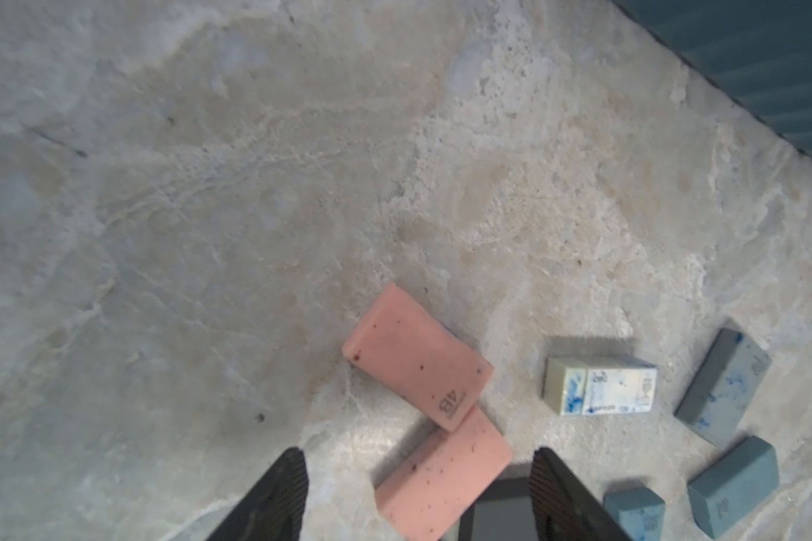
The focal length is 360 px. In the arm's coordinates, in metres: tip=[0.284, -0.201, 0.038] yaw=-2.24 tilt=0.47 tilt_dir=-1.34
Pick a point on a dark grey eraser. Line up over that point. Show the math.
Dark grey eraser: at (499, 528)
Where the gripper would land: (398, 412)
Gap right in the image ≈ 0.034 m
Gap up in the image ≈ -0.041 m
Image right, in the arm's axes = (cos(yaw), sin(yaw)) = (cos(-2.24), sin(-2.24)) = (-0.620, -0.784)
Image up, in the arm's axes = (-sin(yaw), cos(yaw)) = (0.784, -0.620)
Move = gap right · image right + gap up · image up = 0.034 · (-0.620, -0.784) + (-0.041) · (0.784, -0.620) = (-0.053, -0.001) m
New position = tip + move = (0.284, -0.201) + (-0.053, -0.001) = (0.231, -0.202) m
Length of the move = √((-0.053)² + (-0.001)²) = 0.053 m
Lined up to begin with (within 0.02 m)? 0.053 ≥ 0.02, so no
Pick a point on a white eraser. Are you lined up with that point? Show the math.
White eraser: at (601, 385)
Where the gripper would land: (398, 412)
Gap right in the image ≈ 0.071 m
Gap up in the image ≈ 0.005 m
Image right, in the arm's axes = (cos(yaw), sin(yaw)) = (cos(-2.24), sin(-2.24)) = (-0.620, -0.784)
Image up, in the arm's axes = (-sin(yaw), cos(yaw)) = (0.784, -0.620)
Move = gap right · image right + gap up · image up = 0.071 · (-0.620, -0.784) + 0.005 · (0.784, -0.620) = (-0.040, -0.059) m
New position = tip + move = (0.284, -0.201) + (-0.040, -0.059) = (0.244, -0.260) m
Length of the move = √((-0.040)² + (-0.059)²) = 0.071 m
Lined up (within 0.02 m)? 0.071 ≥ 0.02, so no
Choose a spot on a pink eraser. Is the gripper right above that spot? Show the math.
Pink eraser: at (442, 486)
Where the gripper would land: (398, 412)
Gap right in the image ≈ 0.012 m
Gap up in the image ≈ -0.021 m
Image right, in the arm's axes = (cos(yaw), sin(yaw)) = (cos(-2.24), sin(-2.24)) = (-0.620, -0.784)
Image up, in the arm's axes = (-sin(yaw), cos(yaw)) = (0.784, -0.620)
Move = gap right · image right + gap up · image up = 0.012 · (-0.620, -0.784) + (-0.021) · (0.784, -0.620) = (-0.024, 0.004) m
New position = tip + move = (0.284, -0.201) + (-0.024, 0.004) = (0.260, -0.197) m
Length of the move = √((-0.024)² + 0.004²) = 0.024 m
Lined up (within 0.02 m)? 0.024 ≥ 0.02, so no
